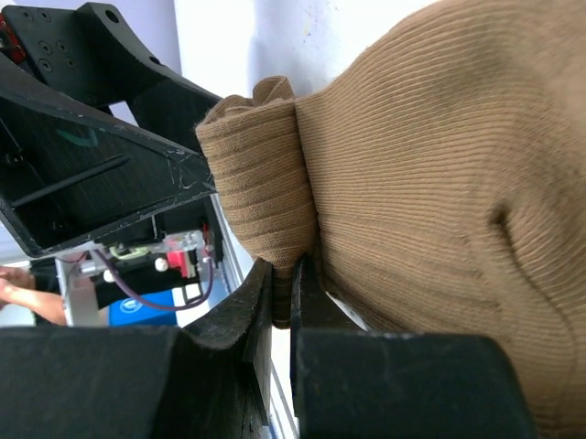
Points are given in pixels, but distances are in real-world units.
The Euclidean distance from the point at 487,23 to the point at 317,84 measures 9.0 centimeters.
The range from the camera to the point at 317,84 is 13.8 centimeters.
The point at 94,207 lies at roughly 14.8 centimeters from the camera.
